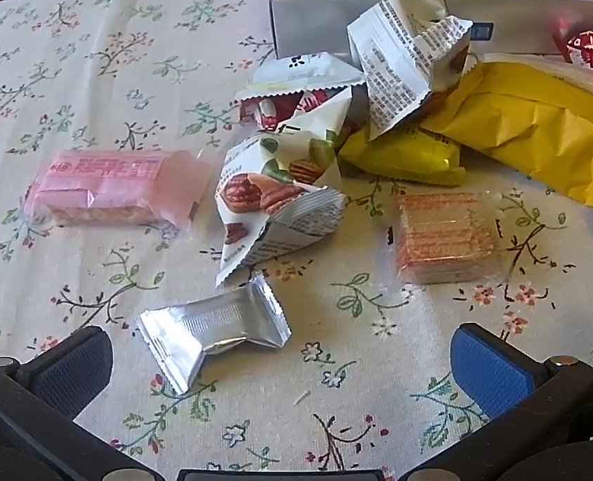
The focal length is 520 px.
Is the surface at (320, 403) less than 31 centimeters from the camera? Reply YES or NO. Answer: YES
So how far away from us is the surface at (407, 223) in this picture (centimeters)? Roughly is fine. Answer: I'd estimate 22 centimeters.
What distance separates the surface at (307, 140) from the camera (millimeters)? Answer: It's roughly 222 millimeters from the lens.
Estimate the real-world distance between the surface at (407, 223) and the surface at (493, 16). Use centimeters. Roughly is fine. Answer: Roughly 17 centimeters in a straight line.
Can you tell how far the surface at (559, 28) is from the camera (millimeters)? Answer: Depth: 295 millimeters.
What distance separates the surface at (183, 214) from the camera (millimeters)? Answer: It's roughly 252 millimeters from the lens.
